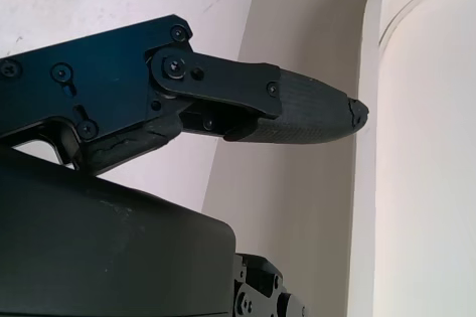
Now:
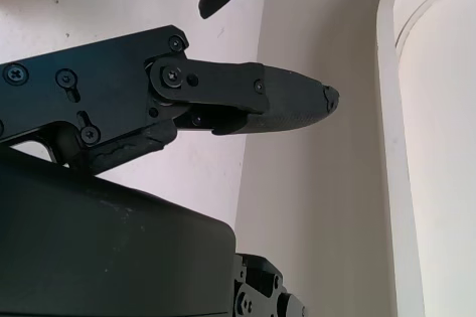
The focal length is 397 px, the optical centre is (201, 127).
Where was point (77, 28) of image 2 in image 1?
out of view
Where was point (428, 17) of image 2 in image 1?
[415, 14]
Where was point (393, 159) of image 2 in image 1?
[363, 148]
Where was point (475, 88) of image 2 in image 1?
[450, 87]
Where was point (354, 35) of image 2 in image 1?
[342, 24]
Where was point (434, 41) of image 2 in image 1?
[418, 38]
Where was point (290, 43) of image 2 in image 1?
[279, 26]
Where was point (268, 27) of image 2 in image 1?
[259, 8]
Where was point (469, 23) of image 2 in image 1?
[453, 24]
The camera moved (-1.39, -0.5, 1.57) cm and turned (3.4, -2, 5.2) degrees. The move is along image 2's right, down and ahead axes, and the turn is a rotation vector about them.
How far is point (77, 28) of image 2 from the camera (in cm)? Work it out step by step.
Same point in image 1: out of view, so can't triangulate
Depth ~ 31.6 cm
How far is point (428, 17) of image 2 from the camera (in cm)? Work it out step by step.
Same point in image 1: (415, 14)
Lens distortion: small
Without the rotation = (415, 14) rotated by (-3.4, 2, -5.2) degrees = (419, 18)
Shift in x = 419 - 428 = -9 px, too small to triangulate
Depth ~ 103.5 cm
